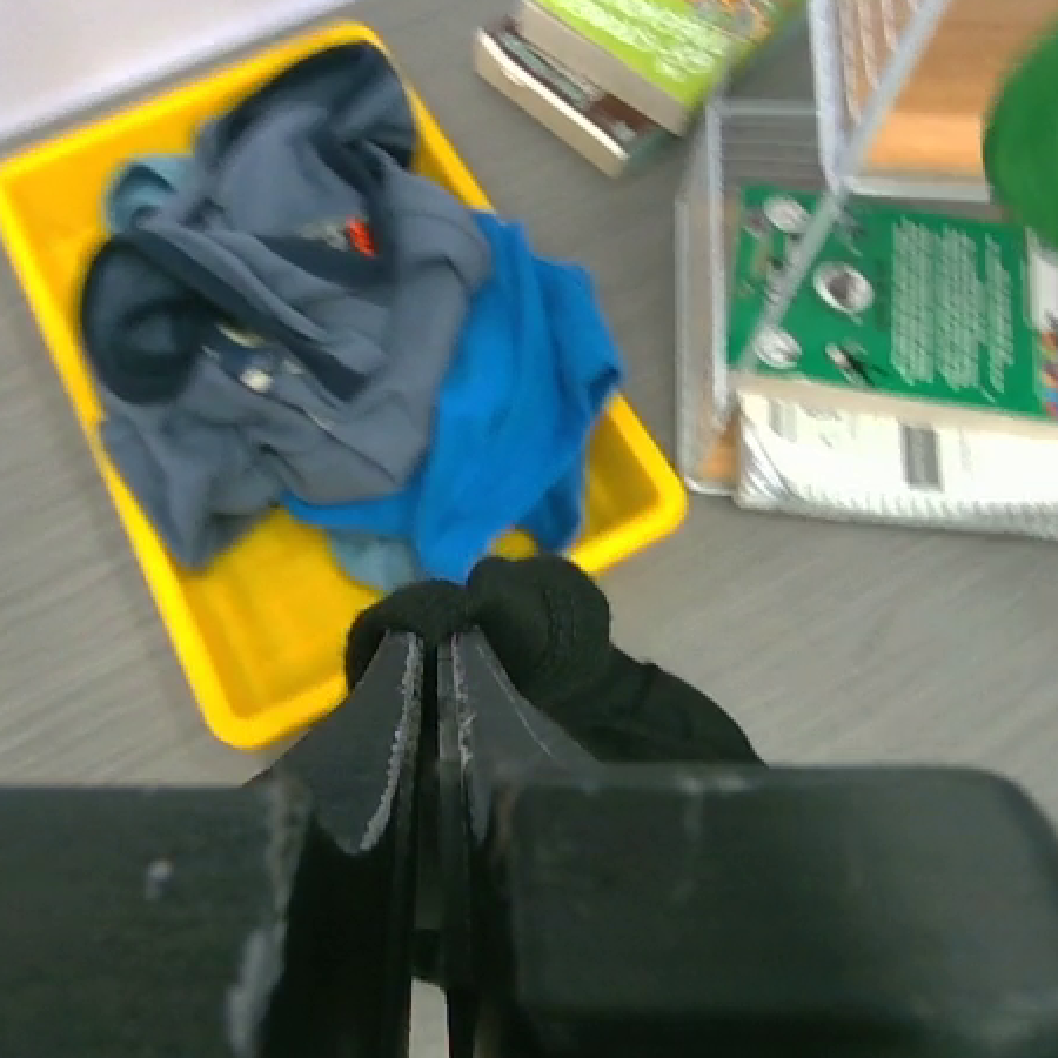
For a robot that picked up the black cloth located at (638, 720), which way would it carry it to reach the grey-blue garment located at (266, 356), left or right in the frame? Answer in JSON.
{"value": "left"}

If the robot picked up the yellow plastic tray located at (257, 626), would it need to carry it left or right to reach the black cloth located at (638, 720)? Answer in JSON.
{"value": "right"}

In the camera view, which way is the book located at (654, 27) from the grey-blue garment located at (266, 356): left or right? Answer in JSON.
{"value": "right"}

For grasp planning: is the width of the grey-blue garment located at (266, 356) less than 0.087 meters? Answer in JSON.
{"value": false}

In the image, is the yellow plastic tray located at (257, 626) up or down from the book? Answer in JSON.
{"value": "down"}

